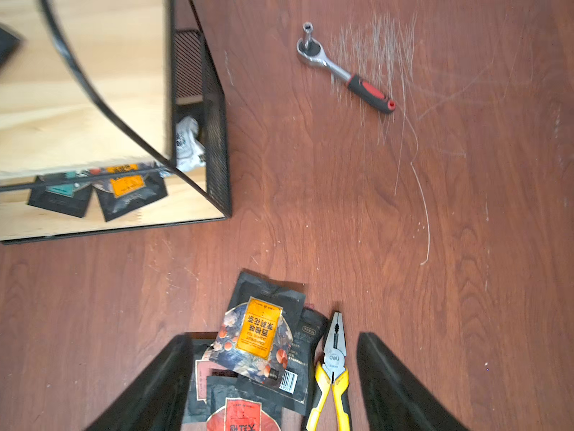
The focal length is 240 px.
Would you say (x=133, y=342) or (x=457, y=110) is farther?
(x=457, y=110)

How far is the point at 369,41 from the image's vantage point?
336 millimetres

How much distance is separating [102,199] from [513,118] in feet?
1.72

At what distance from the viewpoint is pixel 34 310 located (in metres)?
0.28

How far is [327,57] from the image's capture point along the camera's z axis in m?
0.32

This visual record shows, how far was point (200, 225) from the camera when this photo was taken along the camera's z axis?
0.962 ft

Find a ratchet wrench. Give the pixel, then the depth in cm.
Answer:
(367, 91), 30.9 cm

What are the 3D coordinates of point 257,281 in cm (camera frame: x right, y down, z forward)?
(-3.5, 7.0, 27.4)

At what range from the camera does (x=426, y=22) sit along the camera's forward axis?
34.2cm

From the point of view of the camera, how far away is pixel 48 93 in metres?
0.13

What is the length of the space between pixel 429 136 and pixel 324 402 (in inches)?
12.47

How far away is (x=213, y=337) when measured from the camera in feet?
0.89

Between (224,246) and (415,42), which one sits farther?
(415,42)

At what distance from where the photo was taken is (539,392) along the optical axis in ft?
0.89

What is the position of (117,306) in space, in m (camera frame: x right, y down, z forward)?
(-0.200, 0.099, 0.277)

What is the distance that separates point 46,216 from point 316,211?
0.33 m

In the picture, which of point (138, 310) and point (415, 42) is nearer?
point (138, 310)

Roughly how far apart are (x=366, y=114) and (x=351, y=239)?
0.505 ft
